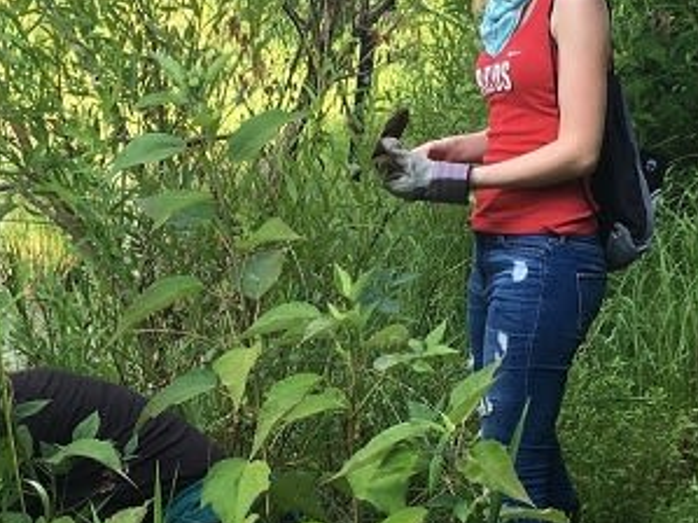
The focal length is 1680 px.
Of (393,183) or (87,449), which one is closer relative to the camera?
(87,449)

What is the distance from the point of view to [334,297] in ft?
9.45

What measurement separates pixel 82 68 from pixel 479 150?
0.79 meters

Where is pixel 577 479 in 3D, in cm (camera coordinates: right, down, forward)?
(46, 44, 337)

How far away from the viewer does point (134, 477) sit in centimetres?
243

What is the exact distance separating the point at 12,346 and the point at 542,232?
1012 mm

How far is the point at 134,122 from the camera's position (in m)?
3.57

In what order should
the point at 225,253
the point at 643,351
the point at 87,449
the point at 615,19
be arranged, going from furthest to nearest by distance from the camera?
1. the point at 615,19
2. the point at 643,351
3. the point at 225,253
4. the point at 87,449

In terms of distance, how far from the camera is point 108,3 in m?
3.27

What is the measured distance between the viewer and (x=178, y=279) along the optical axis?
6.82ft

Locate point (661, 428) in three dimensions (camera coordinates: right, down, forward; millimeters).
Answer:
(644, 343, 3419)

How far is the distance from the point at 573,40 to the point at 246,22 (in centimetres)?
88

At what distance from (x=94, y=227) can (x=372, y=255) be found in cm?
59

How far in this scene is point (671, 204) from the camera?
16.1 ft

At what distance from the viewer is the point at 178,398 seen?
203 cm

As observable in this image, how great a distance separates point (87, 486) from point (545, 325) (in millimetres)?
879

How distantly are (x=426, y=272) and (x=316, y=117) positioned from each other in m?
1.07

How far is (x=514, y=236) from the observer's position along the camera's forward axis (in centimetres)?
291

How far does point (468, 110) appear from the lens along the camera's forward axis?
500cm

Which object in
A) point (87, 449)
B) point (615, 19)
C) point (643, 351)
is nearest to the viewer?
point (87, 449)

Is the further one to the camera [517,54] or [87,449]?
[517,54]

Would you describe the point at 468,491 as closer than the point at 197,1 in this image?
Yes

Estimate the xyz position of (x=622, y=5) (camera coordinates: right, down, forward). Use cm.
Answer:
(84, -79, 517)
